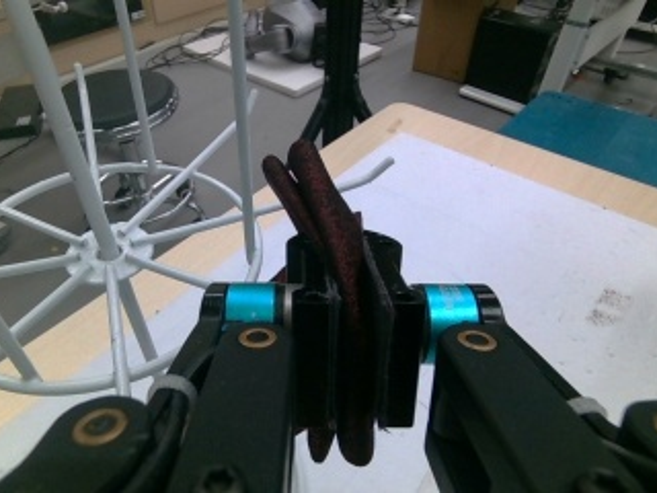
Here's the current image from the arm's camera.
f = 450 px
Is the rack at pixel (x=107, y=251) farther from the camera than the spot at pixel (x=294, y=247)? yes
From the camera's point of view, is the spot at pixel (x=510, y=48) or the spot at pixel (x=426, y=187) farther away? the spot at pixel (x=510, y=48)
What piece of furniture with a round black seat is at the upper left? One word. Stool
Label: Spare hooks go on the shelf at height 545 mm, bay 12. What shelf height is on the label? The label gives a shelf height of 545 mm.
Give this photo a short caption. A gripper holds a dark folded item next to a white rack.
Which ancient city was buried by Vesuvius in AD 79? Pompeii was buried by the eruption of Vesuvius in AD 79.
Where along the depth axis is the spot at pixel (x=637, y=214), counting from the camera? Report lengths in centimetres. 50.8 cm
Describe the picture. A black robotic gripper with teal parts holds a folded dark reddish item over a white-topped table, beside a white metal rack in a cluttered room.
